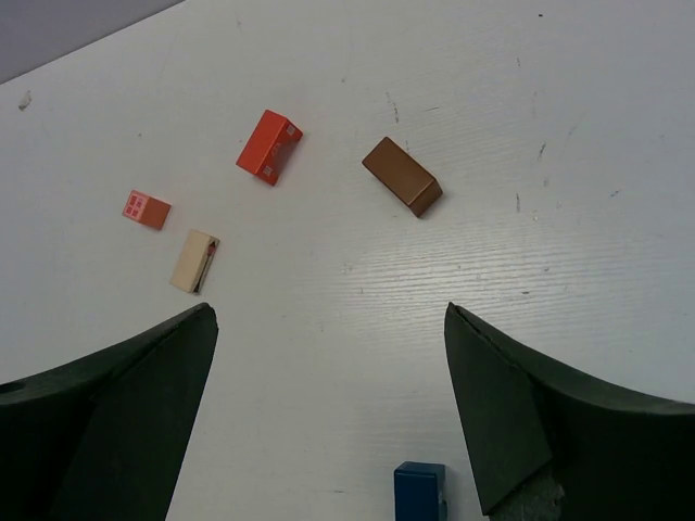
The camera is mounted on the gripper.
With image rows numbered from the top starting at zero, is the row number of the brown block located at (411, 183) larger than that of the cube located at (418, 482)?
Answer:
no
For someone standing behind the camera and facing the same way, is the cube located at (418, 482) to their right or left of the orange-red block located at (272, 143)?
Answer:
right
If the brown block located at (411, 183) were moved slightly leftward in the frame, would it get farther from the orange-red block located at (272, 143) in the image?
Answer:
no
